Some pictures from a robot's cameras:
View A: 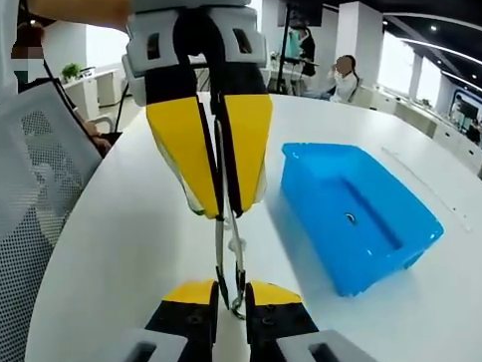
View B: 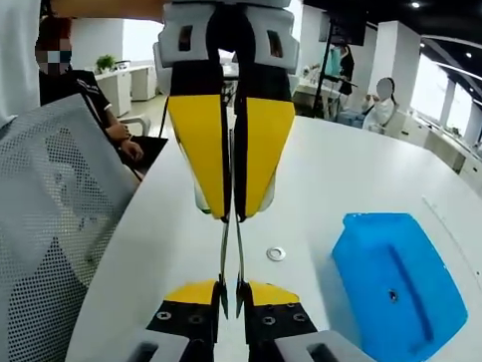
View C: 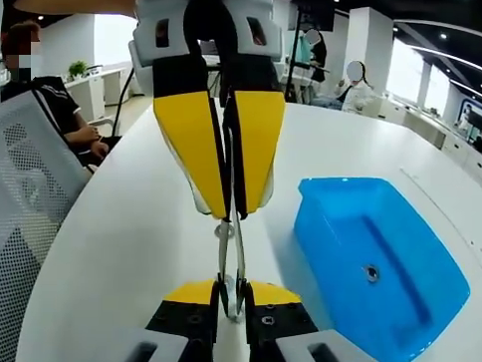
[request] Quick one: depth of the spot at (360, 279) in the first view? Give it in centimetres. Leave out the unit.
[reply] 11.6
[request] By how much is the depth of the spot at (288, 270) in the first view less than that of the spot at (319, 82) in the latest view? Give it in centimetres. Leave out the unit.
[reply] 193.3
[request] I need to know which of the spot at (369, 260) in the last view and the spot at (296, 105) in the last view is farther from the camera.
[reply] spot at (296, 105) in the last view
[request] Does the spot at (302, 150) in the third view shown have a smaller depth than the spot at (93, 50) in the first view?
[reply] yes
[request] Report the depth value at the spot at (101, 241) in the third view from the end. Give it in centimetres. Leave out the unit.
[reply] 15.8
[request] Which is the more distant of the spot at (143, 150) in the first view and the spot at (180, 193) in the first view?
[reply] spot at (143, 150) in the first view
